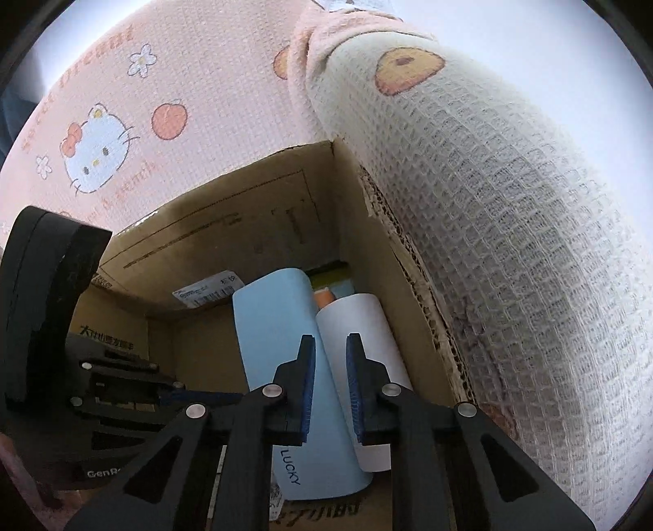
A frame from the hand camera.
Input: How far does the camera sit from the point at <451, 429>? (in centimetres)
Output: Roughly 5.6 centimetres.
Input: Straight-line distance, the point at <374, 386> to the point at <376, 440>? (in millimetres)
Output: Roughly 20 millimetres.
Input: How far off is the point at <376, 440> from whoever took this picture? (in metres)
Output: Roughly 0.060 metres.
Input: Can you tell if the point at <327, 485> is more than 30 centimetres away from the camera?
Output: Nope.
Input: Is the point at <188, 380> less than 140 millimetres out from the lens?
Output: Nope.
